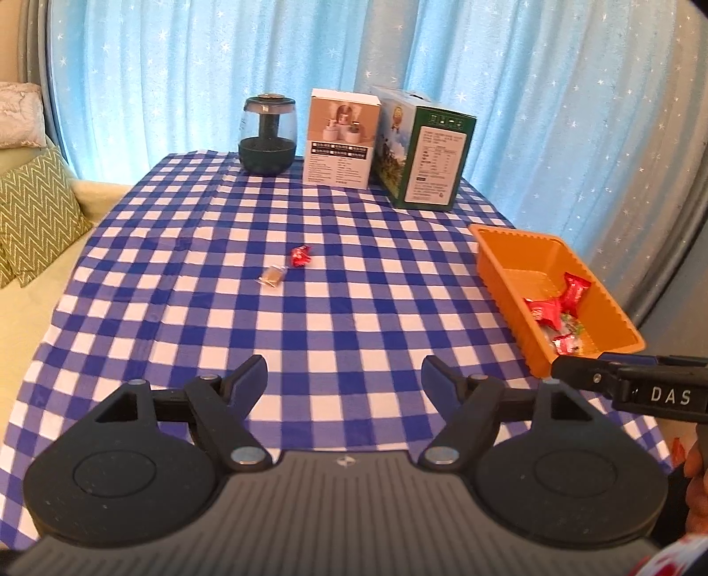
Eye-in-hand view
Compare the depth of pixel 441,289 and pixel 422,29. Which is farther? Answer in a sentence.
Seen from the camera, of pixel 441,289 and pixel 422,29 the further one is pixel 422,29.
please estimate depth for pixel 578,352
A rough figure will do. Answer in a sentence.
The range from the camera to pixel 578,352 is 37 centimetres.
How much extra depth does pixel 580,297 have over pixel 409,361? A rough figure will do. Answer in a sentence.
In this image, pixel 580,297 is behind pixel 409,361 by roughly 7 centimetres.
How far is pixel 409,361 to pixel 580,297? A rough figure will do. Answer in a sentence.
The direct distance between pixel 409,361 and pixel 580,297 works out to 31 centimetres.
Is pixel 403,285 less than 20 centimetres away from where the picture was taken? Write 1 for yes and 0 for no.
0
